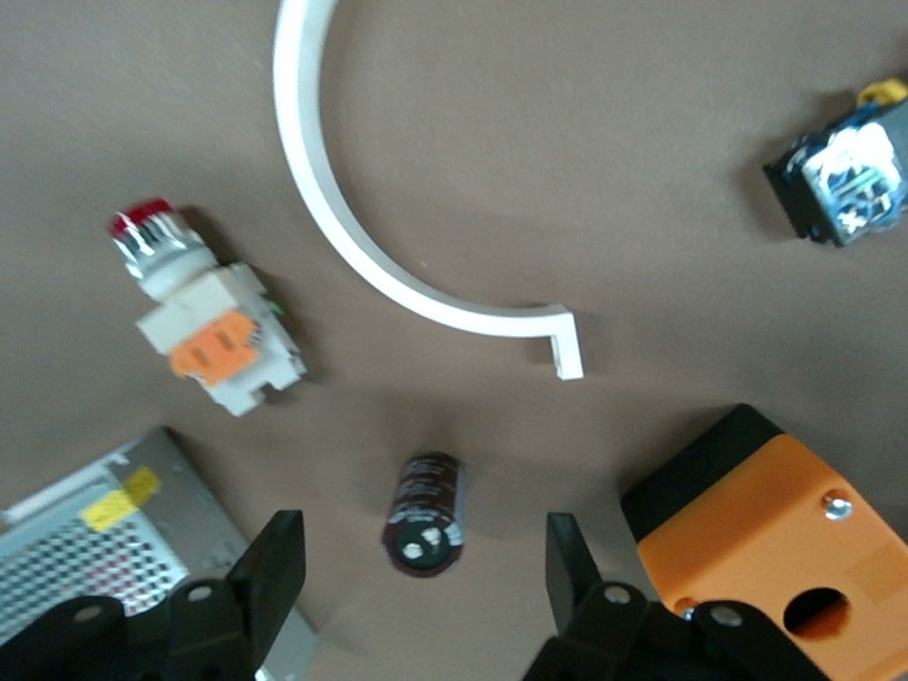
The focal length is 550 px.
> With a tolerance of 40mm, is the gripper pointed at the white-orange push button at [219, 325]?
no
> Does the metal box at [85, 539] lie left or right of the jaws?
left
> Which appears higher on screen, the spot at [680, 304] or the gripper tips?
the spot at [680, 304]
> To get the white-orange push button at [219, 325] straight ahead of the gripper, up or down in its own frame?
up
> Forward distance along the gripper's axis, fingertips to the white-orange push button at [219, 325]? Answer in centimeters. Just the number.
3.5
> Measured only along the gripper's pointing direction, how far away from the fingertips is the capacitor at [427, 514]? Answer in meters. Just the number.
0.028
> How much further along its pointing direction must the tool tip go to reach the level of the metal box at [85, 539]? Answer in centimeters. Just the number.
4.3
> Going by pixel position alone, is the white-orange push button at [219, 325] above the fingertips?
yes
